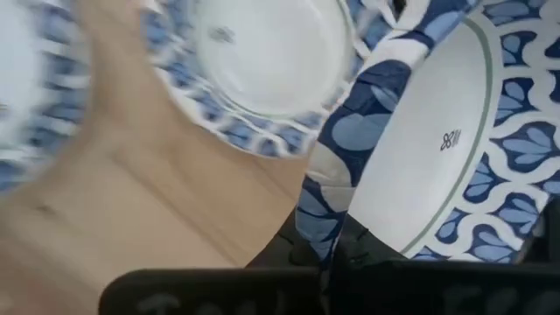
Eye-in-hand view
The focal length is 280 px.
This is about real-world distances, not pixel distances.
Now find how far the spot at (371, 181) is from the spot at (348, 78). Straight-line distance, the spot at (348, 78) to the spot at (371, 181): 121 mm.
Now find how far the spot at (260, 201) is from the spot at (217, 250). Straight-line distance, the spot at (217, 250) to the spot at (260, 201): 52 mm.
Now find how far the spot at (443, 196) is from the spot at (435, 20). Straight-line distance, the spot at (435, 20) to the spot at (443, 196): 142 mm.
